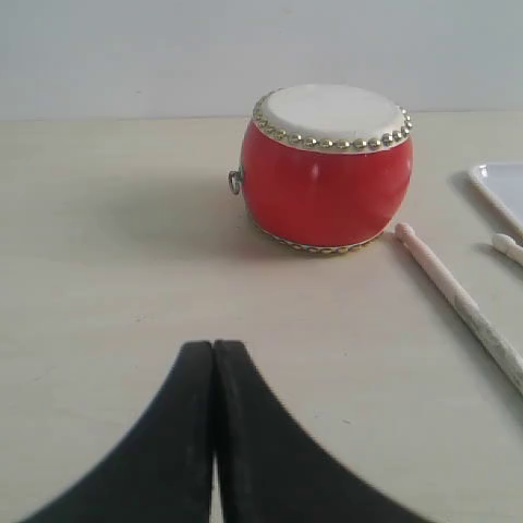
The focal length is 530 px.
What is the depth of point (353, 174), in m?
0.39
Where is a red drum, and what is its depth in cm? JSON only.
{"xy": [321, 177], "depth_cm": 38.6}
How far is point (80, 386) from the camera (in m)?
0.33
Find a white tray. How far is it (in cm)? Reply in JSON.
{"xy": [522, 190], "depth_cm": 52.7}
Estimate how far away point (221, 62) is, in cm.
63.4
